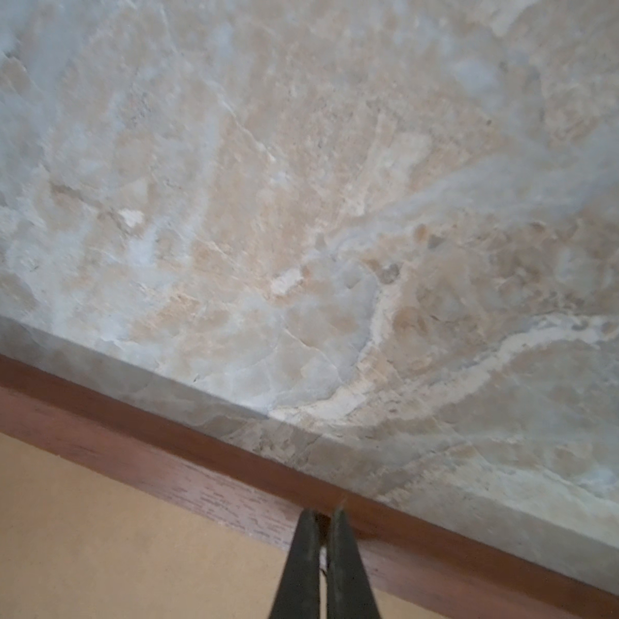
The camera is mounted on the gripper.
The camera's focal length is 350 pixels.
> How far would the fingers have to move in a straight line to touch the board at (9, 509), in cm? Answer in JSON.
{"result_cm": 12.2}
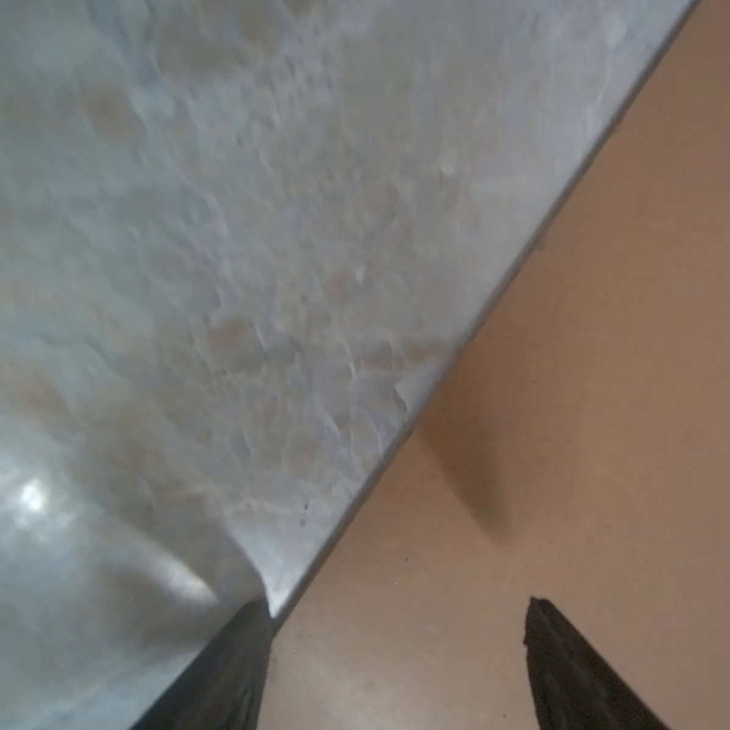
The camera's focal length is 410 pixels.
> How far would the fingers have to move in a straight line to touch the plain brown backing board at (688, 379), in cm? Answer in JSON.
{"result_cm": 11.1}
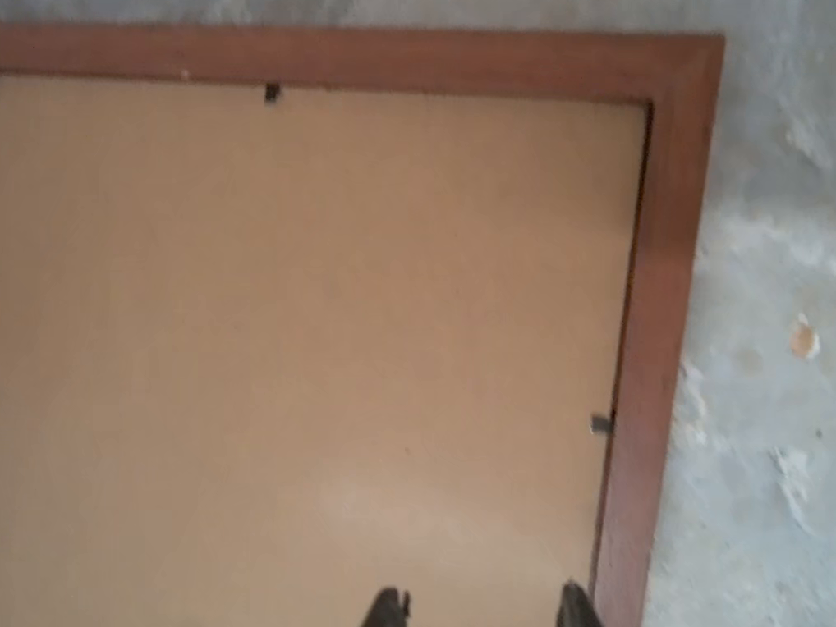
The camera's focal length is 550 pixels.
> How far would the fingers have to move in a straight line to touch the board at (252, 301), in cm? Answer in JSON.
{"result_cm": 14.7}
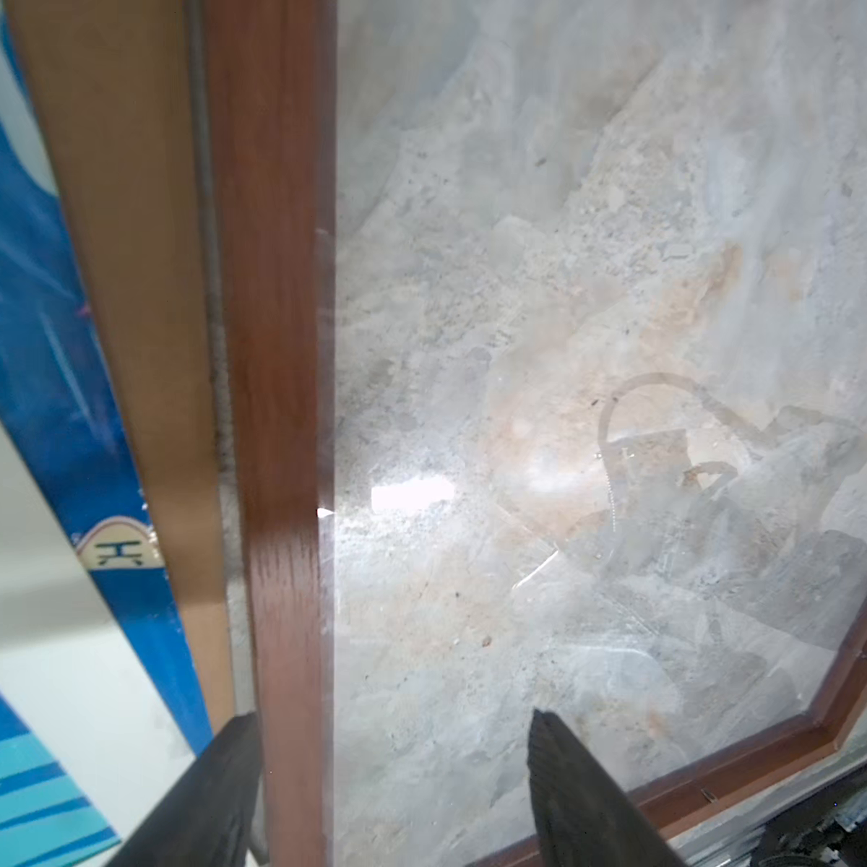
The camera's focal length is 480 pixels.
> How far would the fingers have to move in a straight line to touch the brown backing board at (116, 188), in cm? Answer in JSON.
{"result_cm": 10.3}
